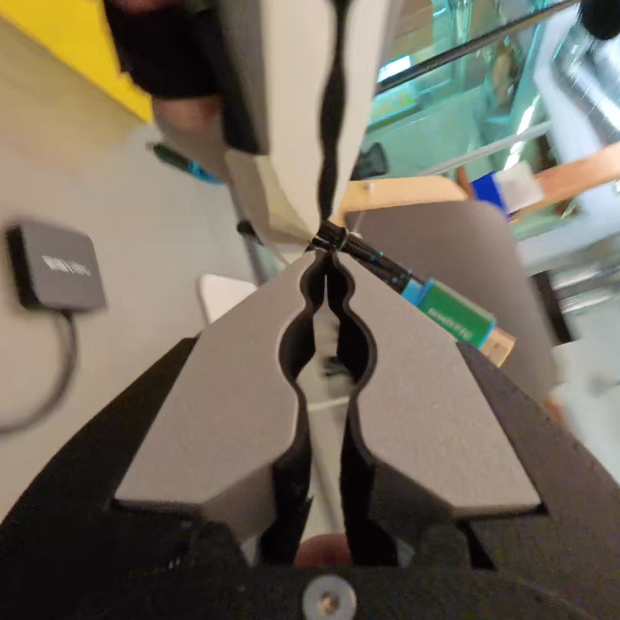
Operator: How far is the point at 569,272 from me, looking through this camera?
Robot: 417.6 cm
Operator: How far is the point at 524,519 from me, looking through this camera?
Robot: 6.2 cm
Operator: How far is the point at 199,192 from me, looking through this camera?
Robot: 58.4 cm
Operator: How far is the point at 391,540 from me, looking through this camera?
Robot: 25.3 cm
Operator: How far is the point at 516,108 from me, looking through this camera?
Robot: 452.8 cm
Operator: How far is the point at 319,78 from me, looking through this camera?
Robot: 12.1 cm
